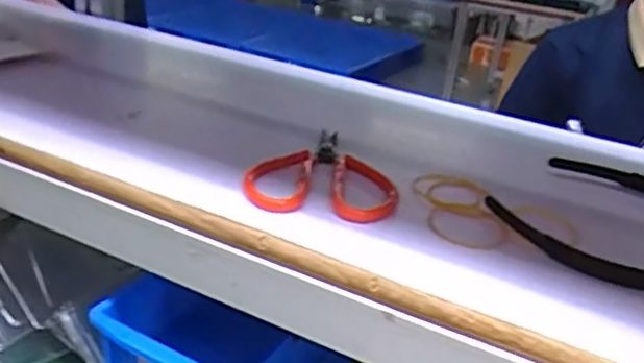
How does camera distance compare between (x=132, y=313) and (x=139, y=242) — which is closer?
(x=139, y=242)

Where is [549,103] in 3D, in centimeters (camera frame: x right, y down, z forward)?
(35.8, -12.2, 99.5)

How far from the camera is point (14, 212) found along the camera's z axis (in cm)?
43.4

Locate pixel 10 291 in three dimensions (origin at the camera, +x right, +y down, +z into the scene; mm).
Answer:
(-257, 91, 523)

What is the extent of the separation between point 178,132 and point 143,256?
205 millimetres

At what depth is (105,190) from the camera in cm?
38.4

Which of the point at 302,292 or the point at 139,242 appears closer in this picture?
the point at 302,292

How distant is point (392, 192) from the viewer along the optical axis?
0.39m

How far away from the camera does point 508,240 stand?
1.230 feet

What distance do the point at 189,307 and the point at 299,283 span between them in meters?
0.19

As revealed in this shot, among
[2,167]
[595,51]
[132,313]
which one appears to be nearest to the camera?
[2,167]

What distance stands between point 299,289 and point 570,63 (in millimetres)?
806

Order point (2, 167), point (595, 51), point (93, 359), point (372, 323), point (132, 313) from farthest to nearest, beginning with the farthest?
point (595, 51)
point (93, 359)
point (132, 313)
point (2, 167)
point (372, 323)

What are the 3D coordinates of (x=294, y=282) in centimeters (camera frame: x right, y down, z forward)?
(-1.4, 5.3, 33.1)

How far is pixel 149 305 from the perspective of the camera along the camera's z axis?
19.01 inches

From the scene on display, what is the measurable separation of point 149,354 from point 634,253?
0.31m

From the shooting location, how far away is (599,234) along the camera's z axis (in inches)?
15.27

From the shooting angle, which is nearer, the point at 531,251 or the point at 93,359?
the point at 531,251

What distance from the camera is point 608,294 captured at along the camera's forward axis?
35.5 cm

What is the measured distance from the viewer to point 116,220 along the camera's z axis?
0.38 meters

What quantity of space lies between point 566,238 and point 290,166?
17.8 cm

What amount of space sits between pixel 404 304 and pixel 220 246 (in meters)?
0.11

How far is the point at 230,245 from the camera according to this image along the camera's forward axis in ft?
1.15
